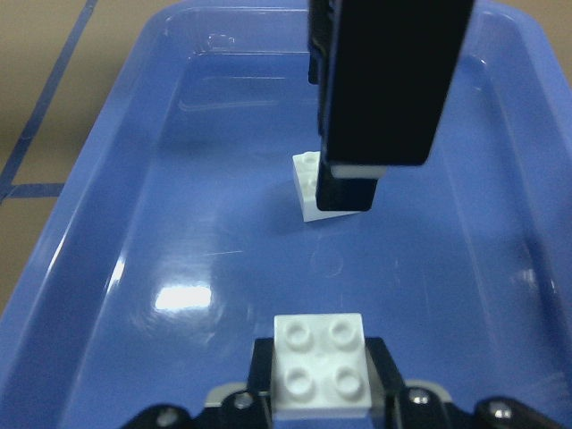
(1) How far into the scene is the surface at (340,329), counting from the camera? Report lengths in inches.
Solution: The depth is 5.9 in.
(2) Length of the straight line joining the surface at (204,340) and the surface at (2,241)? Report lengths in inches.
Solution: Roughly 5.2 in in a straight line.
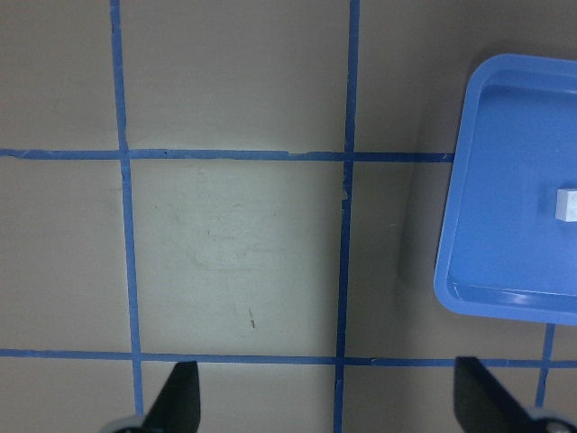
(3) How far into the scene is the surface at (207,29), counting from the camera? Report lengths in inches.
Solution: The depth is 16.6 in.
(4) Length of the straight line joining the surface at (207,29) and the surface at (542,262)? Report lengths in inches.
Solution: Roughly 17.2 in in a straight line.
